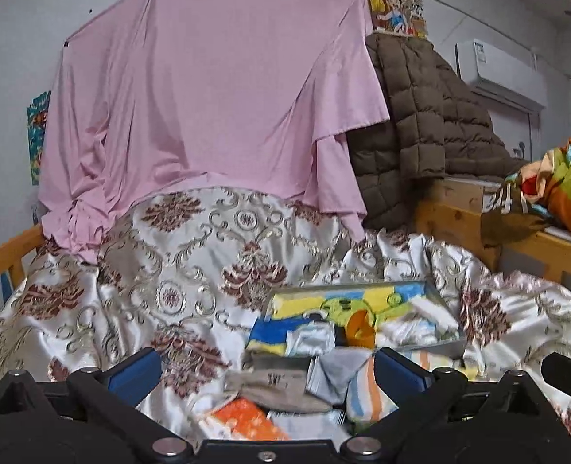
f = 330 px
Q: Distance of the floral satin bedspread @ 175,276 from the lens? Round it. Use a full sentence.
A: The estimated depth of the floral satin bedspread @ 175,276 from the camera is 68 centimetres.
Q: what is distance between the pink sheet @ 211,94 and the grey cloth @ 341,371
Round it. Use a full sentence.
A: The 3D distance between the pink sheet @ 211,94 and the grey cloth @ 341,371 comes to 106 centimetres.
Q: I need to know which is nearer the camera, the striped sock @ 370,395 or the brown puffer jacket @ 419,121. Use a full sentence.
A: In this photo, of the striped sock @ 370,395 and the brown puffer jacket @ 419,121, the one closer to the camera is the striped sock.
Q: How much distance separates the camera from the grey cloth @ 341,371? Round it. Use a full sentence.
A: The range from the camera to the grey cloth @ 341,371 is 39 centimetres.
